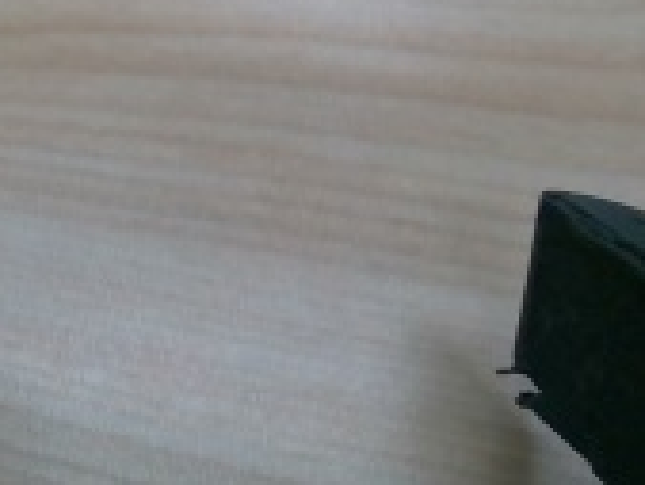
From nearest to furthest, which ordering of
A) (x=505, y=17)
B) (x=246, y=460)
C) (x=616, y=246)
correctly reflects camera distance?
1. (x=616, y=246)
2. (x=246, y=460)
3. (x=505, y=17)

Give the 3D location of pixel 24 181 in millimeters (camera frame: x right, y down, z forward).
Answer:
(-44, -9, 119)

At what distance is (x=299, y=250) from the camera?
12.2 centimetres

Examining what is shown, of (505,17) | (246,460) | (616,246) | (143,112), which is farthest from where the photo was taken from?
(505,17)

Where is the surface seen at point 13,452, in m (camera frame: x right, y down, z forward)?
(-0.039, 0.027, 0.101)

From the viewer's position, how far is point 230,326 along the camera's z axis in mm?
115

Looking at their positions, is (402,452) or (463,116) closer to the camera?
(402,452)

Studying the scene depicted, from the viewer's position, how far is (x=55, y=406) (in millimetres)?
105

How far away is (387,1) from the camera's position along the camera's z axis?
0.483ft

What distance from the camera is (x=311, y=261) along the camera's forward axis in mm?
122

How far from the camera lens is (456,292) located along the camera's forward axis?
12.4 cm

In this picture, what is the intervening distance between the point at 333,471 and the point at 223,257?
3.2 cm

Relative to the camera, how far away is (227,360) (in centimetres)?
11.2

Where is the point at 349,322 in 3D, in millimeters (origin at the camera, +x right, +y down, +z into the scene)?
(3, 11, 118)

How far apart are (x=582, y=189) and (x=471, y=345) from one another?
0.107ft

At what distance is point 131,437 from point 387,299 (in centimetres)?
4.0

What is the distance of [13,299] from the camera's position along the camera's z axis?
0.362ft

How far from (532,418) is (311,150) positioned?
0.048 metres

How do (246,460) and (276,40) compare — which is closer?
(246,460)

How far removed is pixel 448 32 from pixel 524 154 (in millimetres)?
26

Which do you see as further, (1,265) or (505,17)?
(505,17)

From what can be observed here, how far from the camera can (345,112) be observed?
0.135 meters
